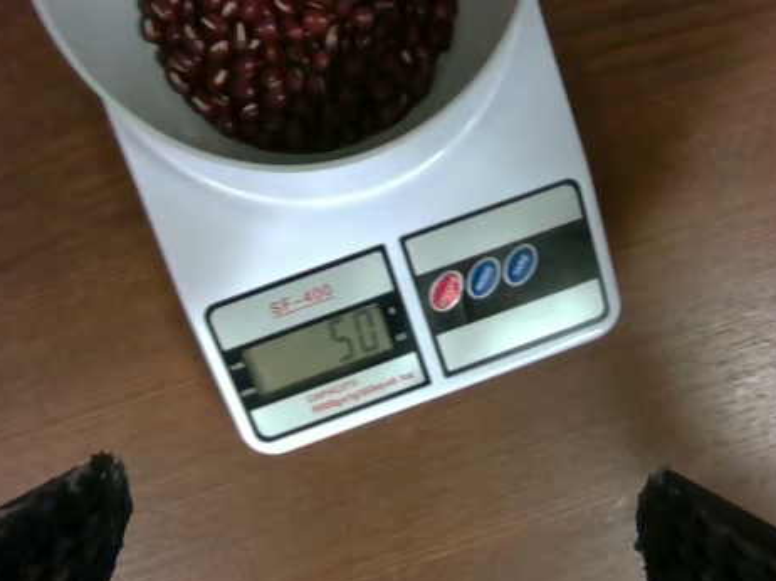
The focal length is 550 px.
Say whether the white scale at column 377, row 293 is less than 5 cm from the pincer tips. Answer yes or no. no
